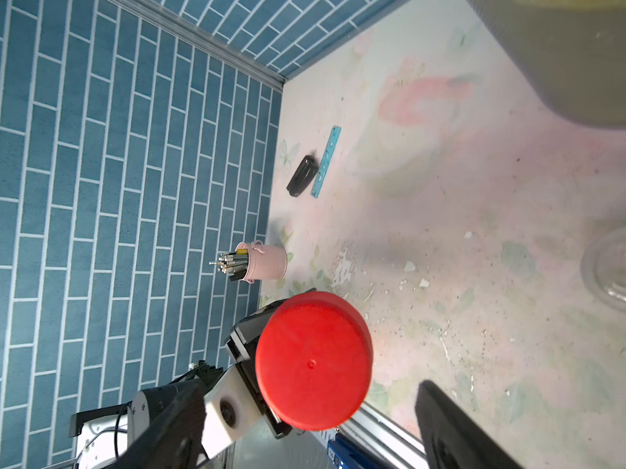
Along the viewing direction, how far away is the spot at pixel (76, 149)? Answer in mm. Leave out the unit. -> 558
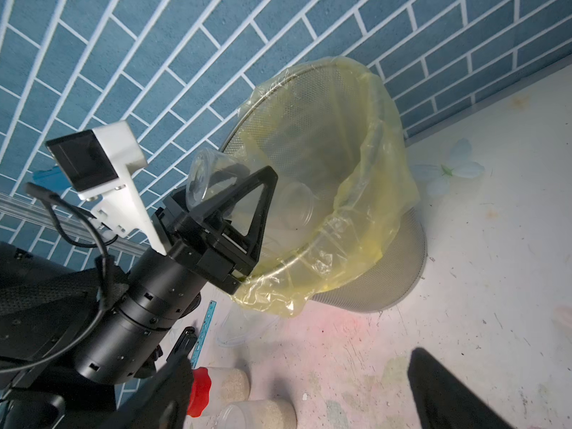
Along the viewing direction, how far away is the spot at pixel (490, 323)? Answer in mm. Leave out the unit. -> 307
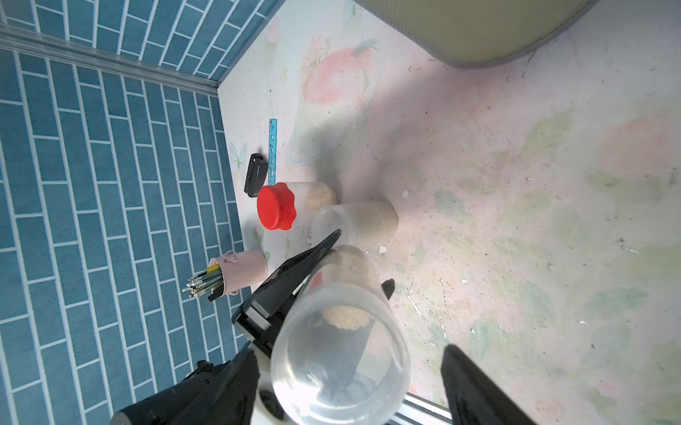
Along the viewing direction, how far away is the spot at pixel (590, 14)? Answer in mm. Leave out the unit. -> 218
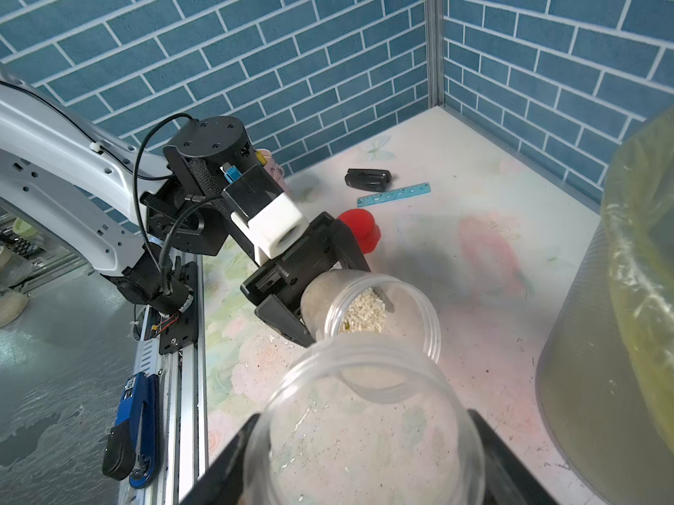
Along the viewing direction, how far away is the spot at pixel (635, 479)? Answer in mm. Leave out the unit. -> 189
